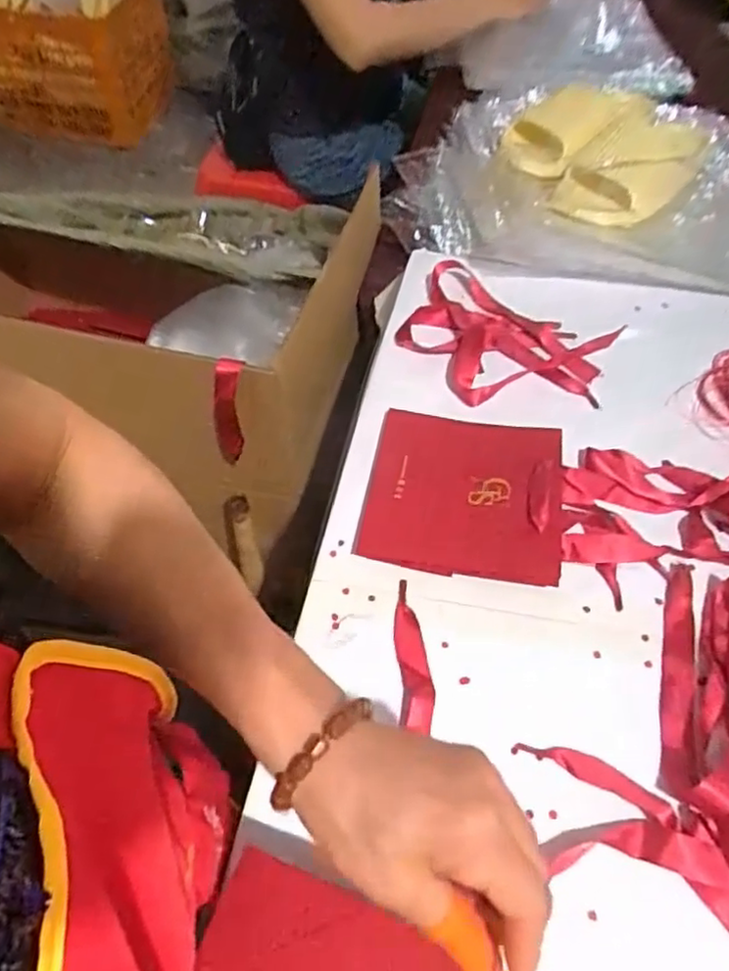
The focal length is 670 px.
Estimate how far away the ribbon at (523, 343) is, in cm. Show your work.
Edge pixels: (399, 327), (598, 406)
True span ≈ 18.9 cm
Apparent span = √((598 - 399)² + (406 - 327)²) = 214 px
Depth = focal length · true span / apparent span = 670 · 18.9 / 214 = 59.2 cm
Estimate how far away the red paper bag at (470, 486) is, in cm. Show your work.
Edge pixels: (366, 489), (561, 514)
True span ≈ 14.6 cm
Apparent span = √((561 - 366)² + (514 - 489)²) = 197 px
Depth = focal length · true span / apparent span = 670 · 14.6 / 197 = 49.7 cm
